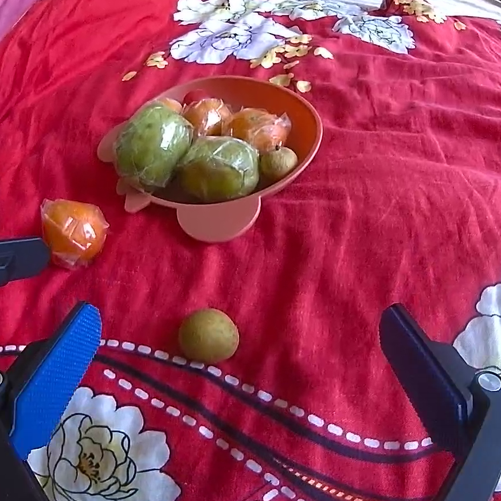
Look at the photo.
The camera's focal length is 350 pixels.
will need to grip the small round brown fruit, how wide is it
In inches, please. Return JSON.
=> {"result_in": 1.1}
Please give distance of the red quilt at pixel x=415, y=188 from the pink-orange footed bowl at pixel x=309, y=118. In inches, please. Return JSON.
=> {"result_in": 3.4}
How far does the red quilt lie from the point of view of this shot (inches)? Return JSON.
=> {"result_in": 7.4}
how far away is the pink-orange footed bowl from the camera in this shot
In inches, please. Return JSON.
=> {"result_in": 9.1}
